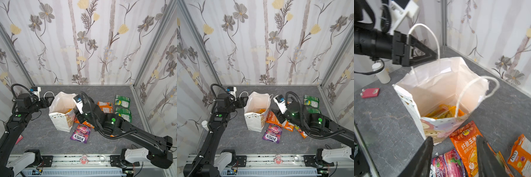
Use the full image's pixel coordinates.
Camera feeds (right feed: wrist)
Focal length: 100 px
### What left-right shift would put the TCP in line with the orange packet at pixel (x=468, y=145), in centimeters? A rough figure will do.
6 cm to the right

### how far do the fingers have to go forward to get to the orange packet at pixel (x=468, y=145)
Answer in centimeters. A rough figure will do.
~18 cm

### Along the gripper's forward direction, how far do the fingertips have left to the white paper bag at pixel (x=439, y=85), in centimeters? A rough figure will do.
~26 cm

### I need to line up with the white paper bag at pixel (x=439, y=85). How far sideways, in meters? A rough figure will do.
0.05 m to the left

